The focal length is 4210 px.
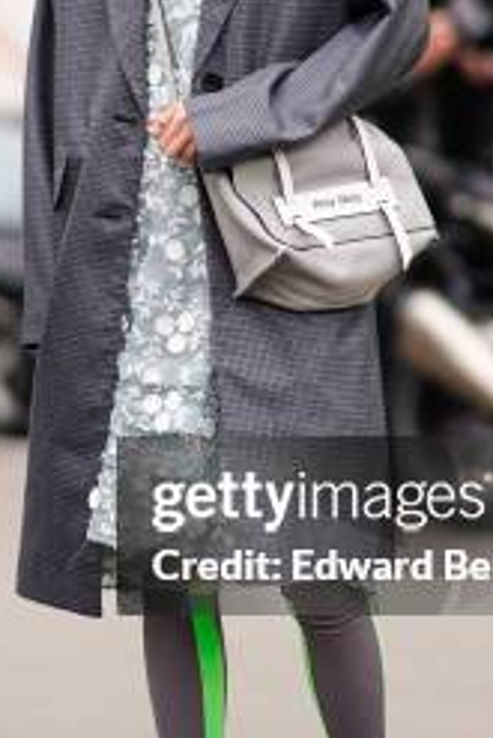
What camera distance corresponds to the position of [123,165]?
226 inches

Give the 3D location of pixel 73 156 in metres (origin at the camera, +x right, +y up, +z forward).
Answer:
(-0.24, 0.29, 5.81)

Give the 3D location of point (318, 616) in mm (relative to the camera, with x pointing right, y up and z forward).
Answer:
(98, -339, 5769)

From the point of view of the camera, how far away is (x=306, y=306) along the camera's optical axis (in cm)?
571

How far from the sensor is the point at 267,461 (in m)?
5.71

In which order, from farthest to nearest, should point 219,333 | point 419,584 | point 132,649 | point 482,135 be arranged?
point 482,135 → point 132,649 → point 419,584 → point 219,333

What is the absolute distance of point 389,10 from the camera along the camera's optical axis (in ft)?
18.5

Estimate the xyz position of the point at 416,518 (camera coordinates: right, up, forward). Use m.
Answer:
(0.24, -0.21, 5.94)

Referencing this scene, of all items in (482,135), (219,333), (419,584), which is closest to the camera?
(219,333)

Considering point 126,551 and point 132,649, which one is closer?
point 126,551

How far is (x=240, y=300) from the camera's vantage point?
5707 millimetres

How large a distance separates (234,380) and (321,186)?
0.95 feet

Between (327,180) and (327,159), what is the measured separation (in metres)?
0.03

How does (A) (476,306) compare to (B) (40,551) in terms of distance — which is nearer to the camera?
(B) (40,551)

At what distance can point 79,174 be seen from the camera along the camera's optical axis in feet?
19.0

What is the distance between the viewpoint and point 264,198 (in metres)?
5.67

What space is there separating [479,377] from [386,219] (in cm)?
645

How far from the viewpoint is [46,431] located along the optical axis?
5.80 m

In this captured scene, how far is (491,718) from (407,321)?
4.02 metres

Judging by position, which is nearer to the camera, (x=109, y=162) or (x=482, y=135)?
(x=109, y=162)

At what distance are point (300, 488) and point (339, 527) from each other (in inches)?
2.9

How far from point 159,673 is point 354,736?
0.29 m

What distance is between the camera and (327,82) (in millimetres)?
5638
